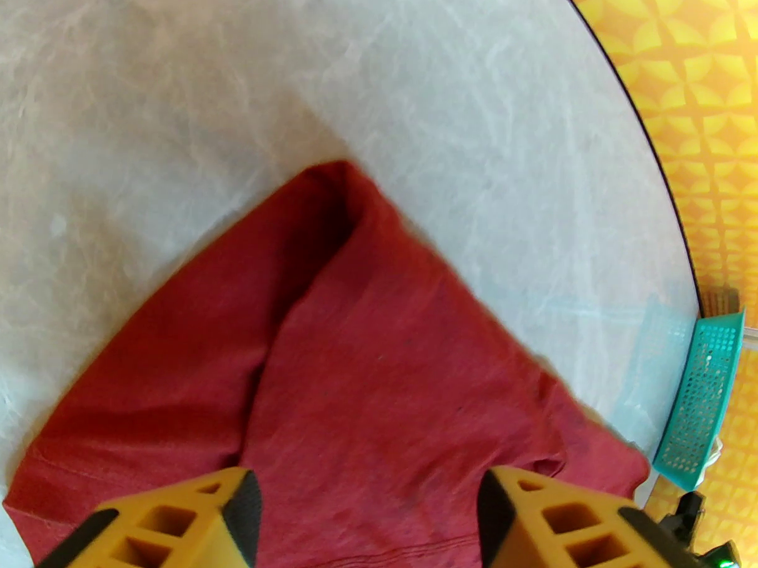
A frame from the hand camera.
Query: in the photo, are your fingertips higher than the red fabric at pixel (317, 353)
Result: no
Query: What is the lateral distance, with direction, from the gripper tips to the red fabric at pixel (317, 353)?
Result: left: 0.6 cm
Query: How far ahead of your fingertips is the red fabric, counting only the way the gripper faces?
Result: around 5.0 cm
